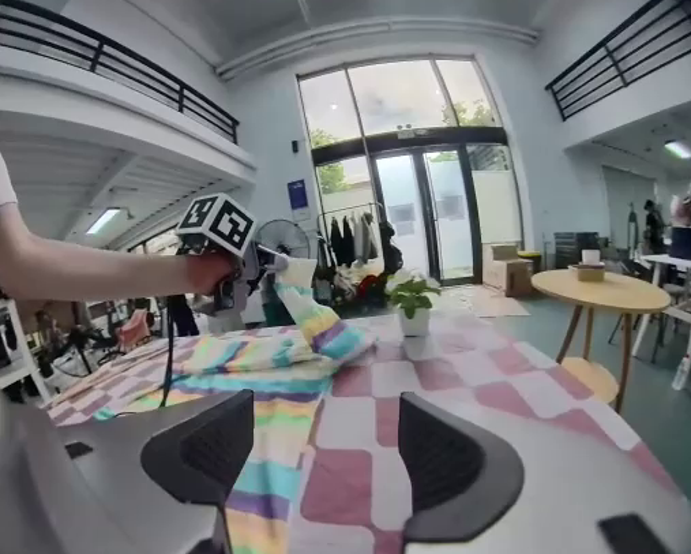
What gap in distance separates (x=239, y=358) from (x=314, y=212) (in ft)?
10.243

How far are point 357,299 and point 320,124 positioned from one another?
3131 mm

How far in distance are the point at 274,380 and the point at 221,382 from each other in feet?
0.378

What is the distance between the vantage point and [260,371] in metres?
0.355

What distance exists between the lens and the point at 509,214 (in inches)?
124.85

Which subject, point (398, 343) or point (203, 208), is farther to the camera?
point (398, 343)

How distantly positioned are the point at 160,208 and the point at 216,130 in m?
2.169

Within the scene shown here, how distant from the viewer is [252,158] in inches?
123.77

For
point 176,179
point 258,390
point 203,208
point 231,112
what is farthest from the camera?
point 231,112

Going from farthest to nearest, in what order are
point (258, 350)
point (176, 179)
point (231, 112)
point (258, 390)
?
1. point (231, 112)
2. point (176, 179)
3. point (258, 350)
4. point (258, 390)

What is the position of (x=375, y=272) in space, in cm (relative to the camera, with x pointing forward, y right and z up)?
(342.8, 49.8, 8.0)

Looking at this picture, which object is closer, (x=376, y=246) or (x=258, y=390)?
(x=258, y=390)

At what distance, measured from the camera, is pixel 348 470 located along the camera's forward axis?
15.8 centimetres

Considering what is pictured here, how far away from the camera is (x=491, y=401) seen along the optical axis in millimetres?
213

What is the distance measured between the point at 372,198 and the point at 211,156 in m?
2.498

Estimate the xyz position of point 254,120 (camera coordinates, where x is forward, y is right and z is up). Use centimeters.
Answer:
(308.5, -158.0, 288.2)

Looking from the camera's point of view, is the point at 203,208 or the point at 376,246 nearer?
the point at 203,208

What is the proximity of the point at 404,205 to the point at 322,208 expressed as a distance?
137.8 centimetres

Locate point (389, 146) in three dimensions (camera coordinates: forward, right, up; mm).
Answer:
(3210, 761, 2200)

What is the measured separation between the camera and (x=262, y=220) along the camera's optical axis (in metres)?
3.336

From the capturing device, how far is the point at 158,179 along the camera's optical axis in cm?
233.9

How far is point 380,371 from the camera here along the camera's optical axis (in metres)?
0.329

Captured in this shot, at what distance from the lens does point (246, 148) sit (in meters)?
3.173
